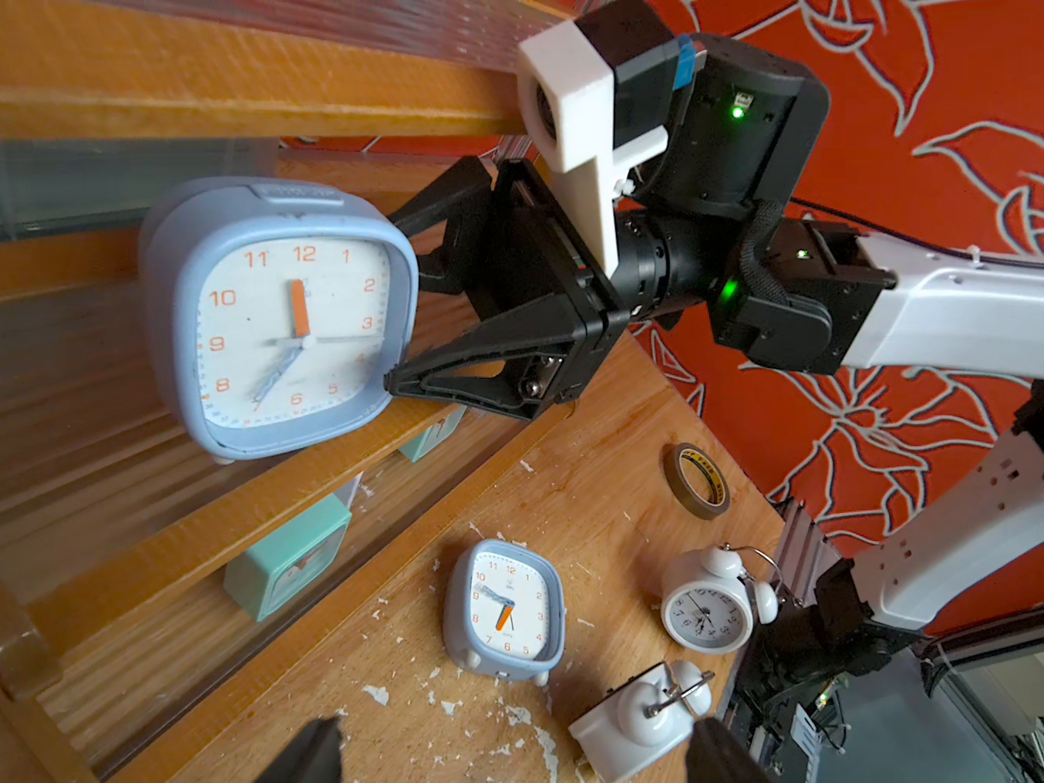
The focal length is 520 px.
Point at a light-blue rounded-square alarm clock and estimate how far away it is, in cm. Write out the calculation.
Location: (276, 264)
Opposite edges: (270, 179), (293, 449)
Apparent span = √((293 − 270)² + (449 − 179)²) = 271 px
Real span ≈ 9.4 cm
Distance from the camera = focal length × real span ÷ apparent span = 520 × 9.4 ÷ 271 = 18.0 cm
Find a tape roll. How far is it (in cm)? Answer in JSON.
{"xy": [708, 506], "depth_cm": 65.0}
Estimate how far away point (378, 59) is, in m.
0.145
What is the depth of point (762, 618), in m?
0.468
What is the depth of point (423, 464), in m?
0.460
